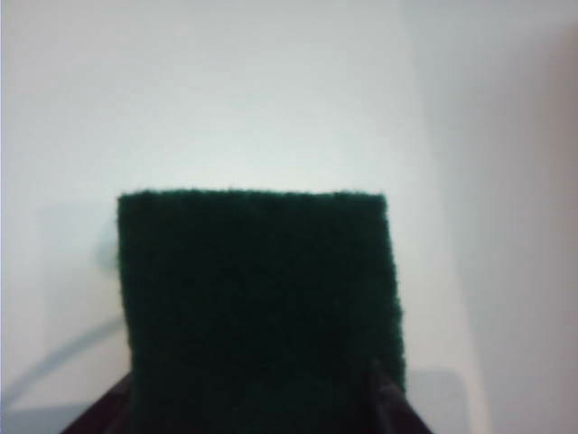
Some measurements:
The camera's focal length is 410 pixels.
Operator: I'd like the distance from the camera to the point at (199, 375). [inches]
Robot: Around 3.4 inches.
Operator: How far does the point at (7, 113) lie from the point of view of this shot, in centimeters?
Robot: Close to 12.2 centimeters.
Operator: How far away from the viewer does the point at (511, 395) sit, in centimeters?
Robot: It's about 13.8 centimeters away.
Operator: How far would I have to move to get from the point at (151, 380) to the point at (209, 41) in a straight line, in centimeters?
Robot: Straight line: 11.7 centimeters.
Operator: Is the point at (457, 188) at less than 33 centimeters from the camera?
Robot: Yes
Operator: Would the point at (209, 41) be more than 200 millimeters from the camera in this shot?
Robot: No
